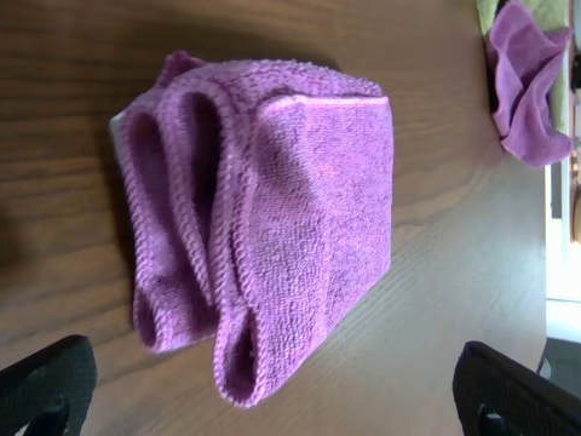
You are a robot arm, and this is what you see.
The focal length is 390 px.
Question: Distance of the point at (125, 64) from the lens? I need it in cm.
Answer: 13.3 cm

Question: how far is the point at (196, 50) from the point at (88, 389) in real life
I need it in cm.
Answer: 12.7 cm

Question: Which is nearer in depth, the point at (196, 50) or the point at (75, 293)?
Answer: The point at (75, 293)

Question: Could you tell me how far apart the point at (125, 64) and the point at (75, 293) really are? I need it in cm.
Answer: 7.9 cm

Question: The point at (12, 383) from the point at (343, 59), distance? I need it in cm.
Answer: 22.8 cm

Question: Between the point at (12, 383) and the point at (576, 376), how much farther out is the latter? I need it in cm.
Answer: 294.9 cm

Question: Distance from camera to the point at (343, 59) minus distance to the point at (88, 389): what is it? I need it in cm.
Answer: 14.7 cm

